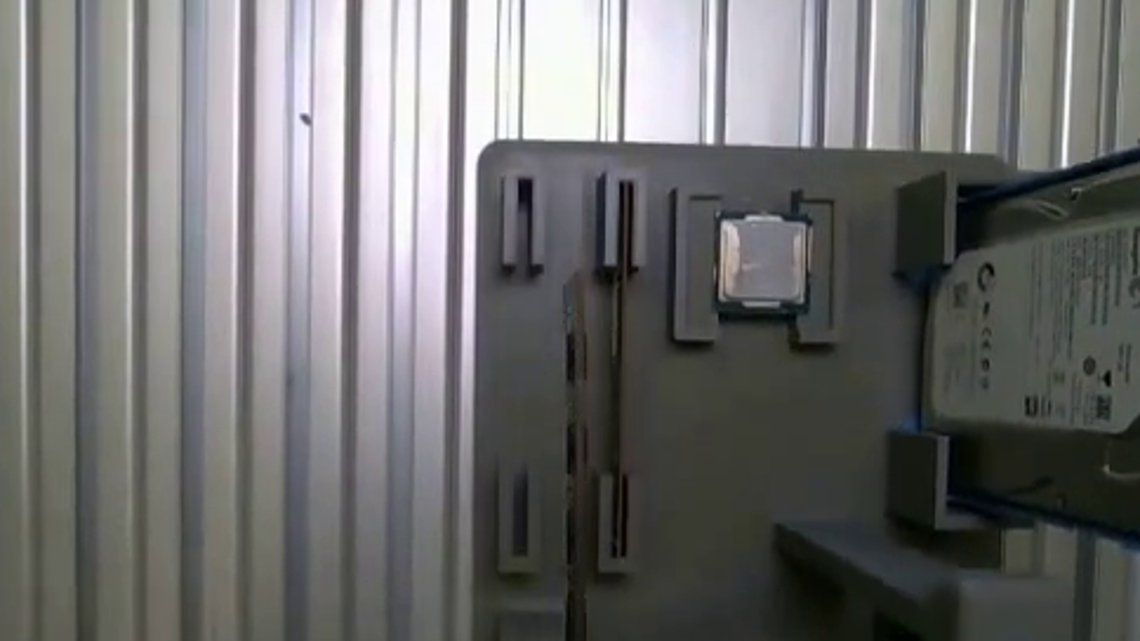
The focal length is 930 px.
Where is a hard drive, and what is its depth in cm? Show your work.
Position in the image: (1089, 326)
Opposite edges: (1090, 180), (1090, 524)
Size in the image = 524 - 180 = 344 px
Actual size: about 9.8 cm
Depth = focal length * actual size / size in the image = 930 * 9.8 / 344 = 26.5 cm
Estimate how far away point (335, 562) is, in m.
0.355
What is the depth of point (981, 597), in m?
0.223
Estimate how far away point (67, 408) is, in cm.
34.9
